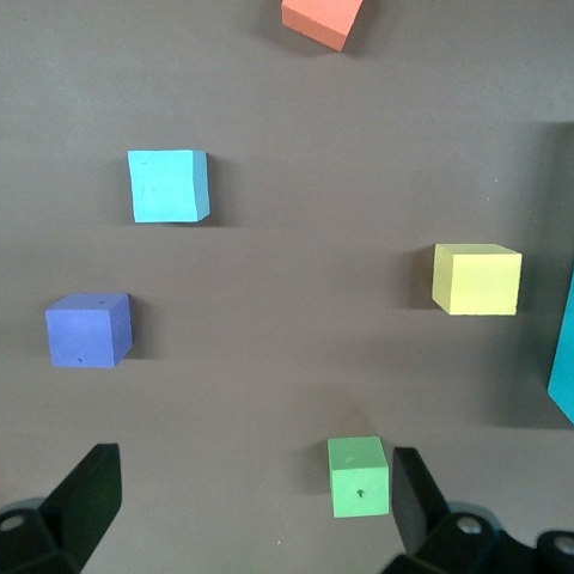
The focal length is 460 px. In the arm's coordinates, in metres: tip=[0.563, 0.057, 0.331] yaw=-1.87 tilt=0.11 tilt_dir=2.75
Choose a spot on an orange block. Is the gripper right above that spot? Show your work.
Orange block: at (327, 20)
Spot straight below the gripper: (281, 274)
Offset right in the picture ≈ 0.042 m
Offset up in the picture ≈ 0.223 m
Picture right, in the arm's axes = (cos(yaw), sin(yaw)) = (cos(-1.87), sin(-1.87)) = (-0.295, -0.956)
Picture up, in the arm's axes = (-sin(yaw), cos(yaw)) = (0.956, -0.295)
Move = offset right × picture right + offset up × picture up = 0.042 × (-0.295, -0.956) + 0.223 × (0.956, -0.295) = (0.201, -0.106) m
Target = tip + move = (0.563, 0.057) + (0.201, -0.106) = (0.764, -0.049) m
Distance to move = √(0.201² + (-0.106)²) = 0.227 m
Lined up (within 0.02 m)? 0.227 ≥ 0.02, so no
